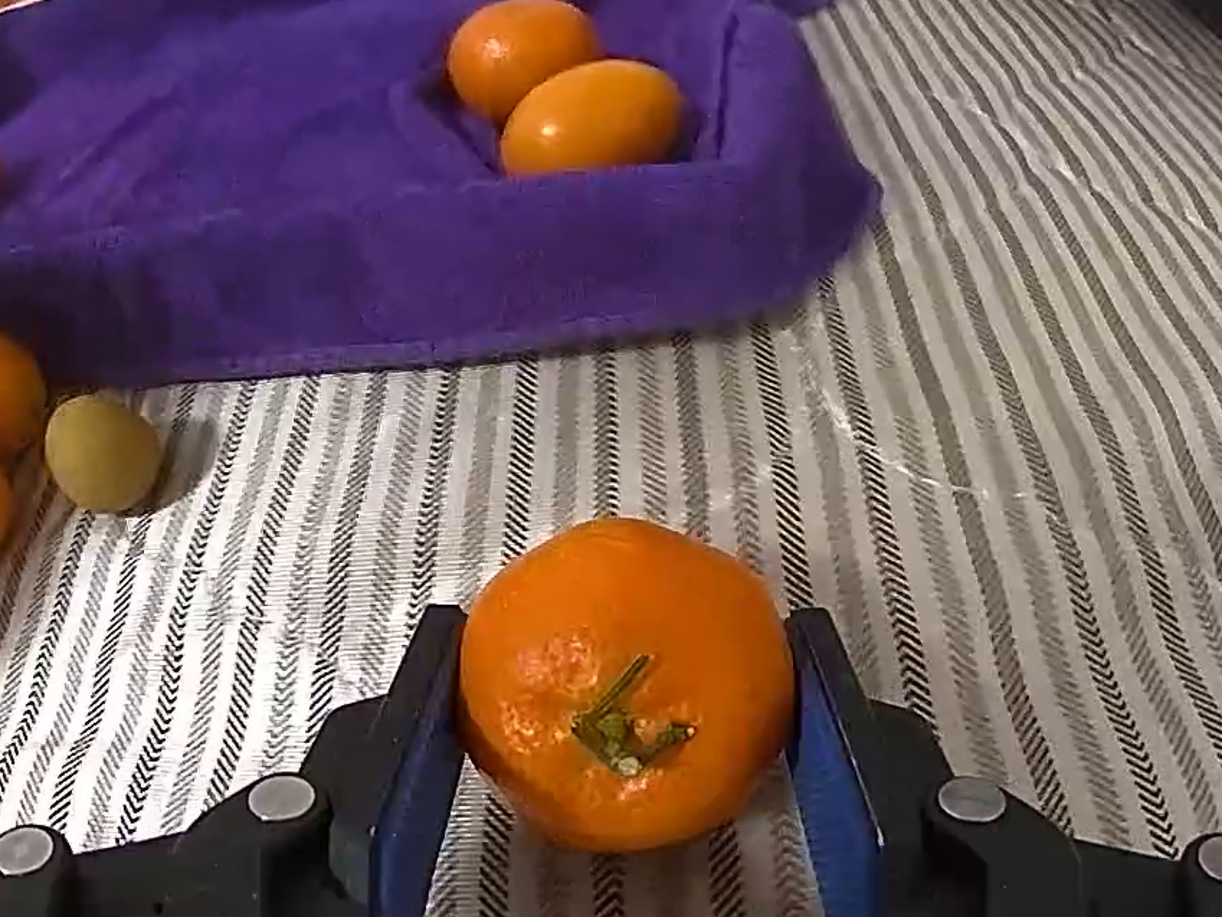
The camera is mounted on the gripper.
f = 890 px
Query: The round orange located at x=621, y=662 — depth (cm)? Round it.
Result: It's about 10 centimetres away.
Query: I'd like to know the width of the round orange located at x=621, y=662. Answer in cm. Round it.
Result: Looks like 4 centimetres.
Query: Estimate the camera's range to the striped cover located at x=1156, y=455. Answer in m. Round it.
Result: Around 0.15 metres.
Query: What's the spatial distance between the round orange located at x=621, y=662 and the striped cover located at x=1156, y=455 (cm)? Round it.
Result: Looks like 12 centimetres.
